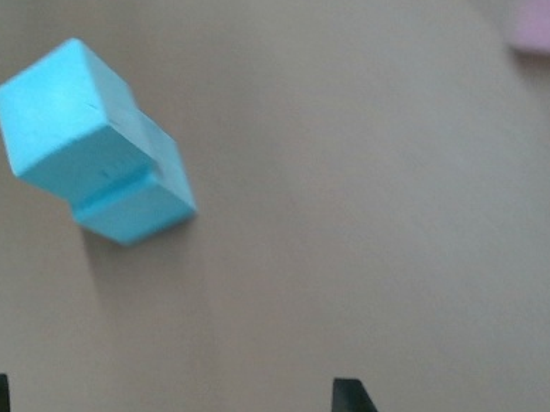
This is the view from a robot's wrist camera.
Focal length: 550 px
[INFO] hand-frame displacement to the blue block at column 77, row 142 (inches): left 2.2, then up 2.8, then forward 4.9
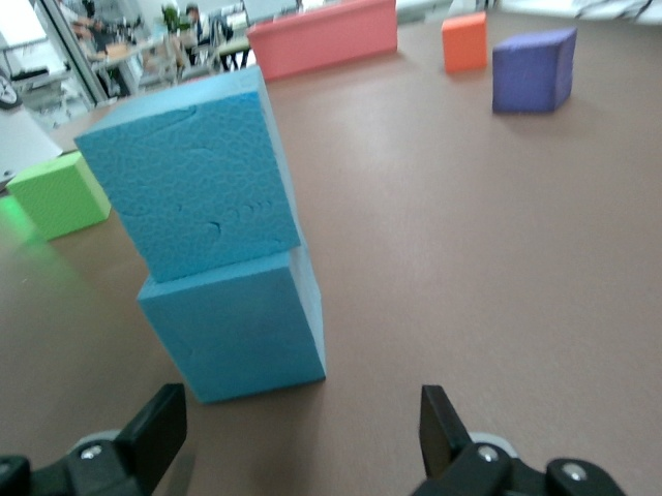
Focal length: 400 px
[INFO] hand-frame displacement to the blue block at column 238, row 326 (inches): left 1.1, then up 1.2, then back 0.0
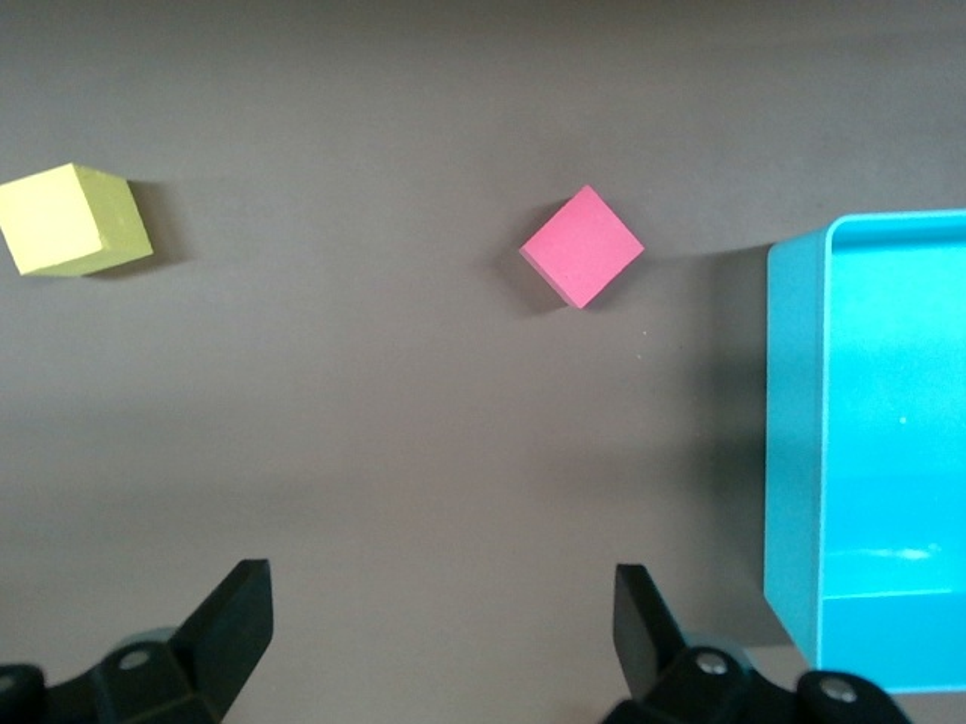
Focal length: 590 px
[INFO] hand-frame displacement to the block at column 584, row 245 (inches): right 3.2, then up 4.5, then forward 10.0
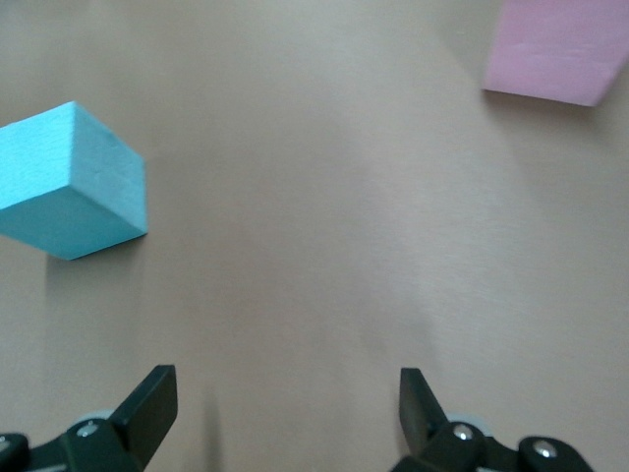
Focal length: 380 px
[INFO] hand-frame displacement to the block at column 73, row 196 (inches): left 4.6, then up 3.0, then forward 1.7
